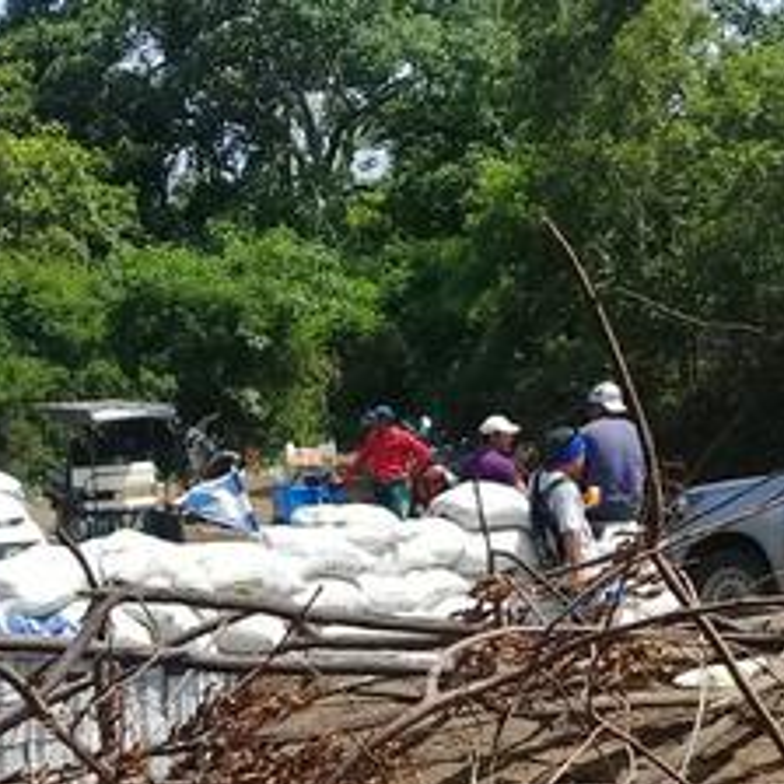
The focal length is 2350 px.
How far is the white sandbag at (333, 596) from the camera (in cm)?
1070.3
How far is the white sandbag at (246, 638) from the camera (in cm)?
946.1
